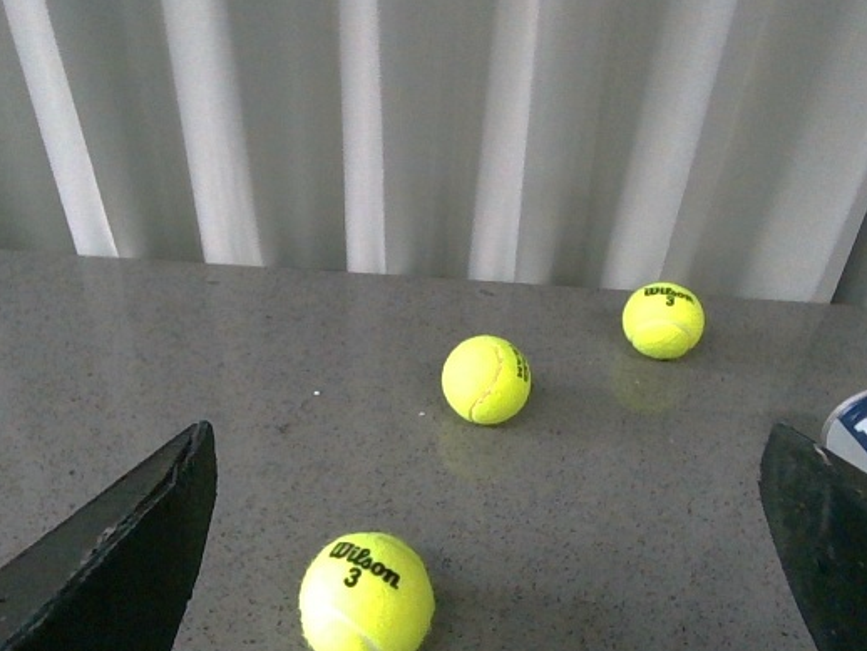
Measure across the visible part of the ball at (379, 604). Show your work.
Physical size ≈ 6.6 cm
Endpoints: (300, 604), (434, 604)
Size in pixels = 434 - 300 = 134 px
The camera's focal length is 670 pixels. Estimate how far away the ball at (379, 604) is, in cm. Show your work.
Depth = focal length × physical size / size in pixels = 670 × 6.6 / 134 = 33.0 cm
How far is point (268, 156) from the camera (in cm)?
65.5
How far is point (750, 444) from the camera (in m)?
0.506
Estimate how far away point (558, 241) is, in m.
0.692
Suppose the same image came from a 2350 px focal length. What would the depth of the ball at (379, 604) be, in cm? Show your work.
Depth = focal length × physical size / size in pixels = 2350 × 6.6 / 134 = 115.7 cm
